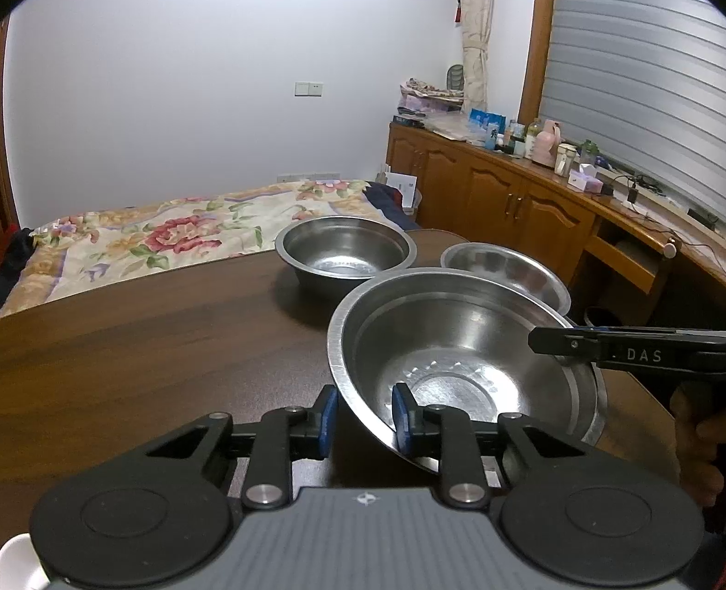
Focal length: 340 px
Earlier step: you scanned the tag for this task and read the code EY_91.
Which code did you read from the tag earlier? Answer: I read the code EY_91 from the tag.
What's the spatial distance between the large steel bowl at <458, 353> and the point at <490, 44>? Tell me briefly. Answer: Close to 224.5 centimeters.
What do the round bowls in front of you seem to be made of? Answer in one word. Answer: Metal
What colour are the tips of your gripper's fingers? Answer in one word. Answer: Blue
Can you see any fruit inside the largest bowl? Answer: No, there is no fruit in the largest bowl.
